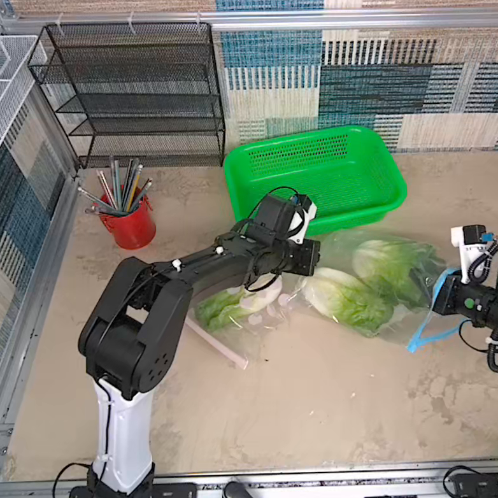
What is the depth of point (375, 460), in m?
0.797
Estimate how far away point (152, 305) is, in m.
0.573
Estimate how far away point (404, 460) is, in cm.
79.9
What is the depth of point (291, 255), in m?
0.850
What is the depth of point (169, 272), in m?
0.570
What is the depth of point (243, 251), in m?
0.708
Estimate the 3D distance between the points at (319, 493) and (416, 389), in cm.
24.0
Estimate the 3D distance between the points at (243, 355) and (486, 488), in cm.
43.8
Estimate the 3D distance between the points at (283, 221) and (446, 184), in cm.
56.9
